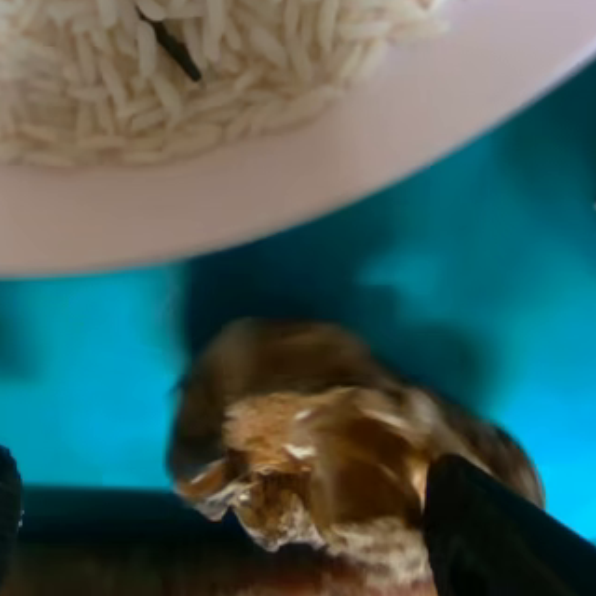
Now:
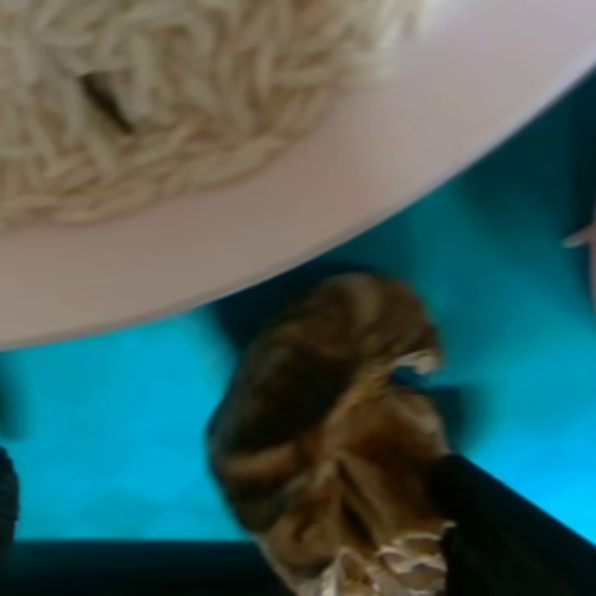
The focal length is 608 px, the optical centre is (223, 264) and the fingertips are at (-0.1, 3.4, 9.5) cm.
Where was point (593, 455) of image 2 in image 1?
out of view
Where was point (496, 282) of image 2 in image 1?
[525, 239]
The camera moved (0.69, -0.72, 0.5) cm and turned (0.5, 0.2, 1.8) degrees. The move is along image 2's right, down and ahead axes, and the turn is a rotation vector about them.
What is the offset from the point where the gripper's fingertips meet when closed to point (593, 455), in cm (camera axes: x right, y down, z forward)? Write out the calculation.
Match in image 1: out of view, so can't triangulate
Depth ≈ 11.3 cm
Right of the camera = (x − centre x) × depth ÷ focal length = (593 − 223) × 11.3 ÷ 608 = 6.9 cm
Down from the camera = (y − centre y) × depth ÷ focal length = (455 − 264) × 11.3 ÷ 608 = 3.5 cm
From the fingertips = (right, down, depth) − fingertips = (6.9, 3.5, 11.3) − (-0.1, 3.4, 9.5) = (7.0, 0.1, 1.8) cm
Between the fingers? no
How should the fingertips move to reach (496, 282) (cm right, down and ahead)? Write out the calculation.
Match in image 1: (525, 239)
Lens distortion: small
Without the rotation = (525, 239) rotated by (-0.5, -0.2, -1.8) degrees = (521, 235)
Shift in y = 235 − 282 = -47 px
Pixels from centre = 235 − 264 = -29 px
Depth = (focal length × move down − pixels from centre × move ahead) ÷ shift = (608 × (-0.72) − (-29) × 0.5) ÷ (-47) = (-437.76 − (-14.5)) ÷ (-47) = -423.26 ÷ (-47) = 9.0 cm
Right of the camera = (x − centre x) × depth ÷ focal length = (496 − 223) × 9.0 ÷ 608 = 4.0 cm
Down from the camera = (y − centre y) × depth ÷ focal length = (282 − 264) × 9.0 ÷ 608 = 0.3 cm
From the fingertips = (right, down, depth) − fingertips = (4.0, 0.3, 9.0) − (-0.1, 3.4, 9.5) = (4.1, -3.1, -0.5) cm
Between the fingers? no
